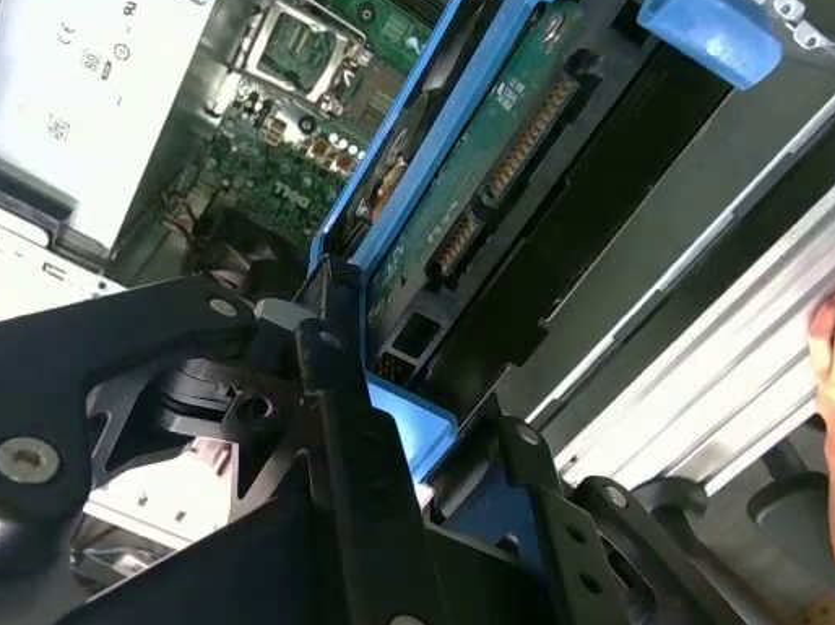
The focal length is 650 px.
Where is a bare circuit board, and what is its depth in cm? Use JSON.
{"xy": [509, 124], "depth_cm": 11.5}
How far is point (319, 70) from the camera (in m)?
0.39
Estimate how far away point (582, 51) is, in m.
0.11
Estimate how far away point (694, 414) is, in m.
0.56
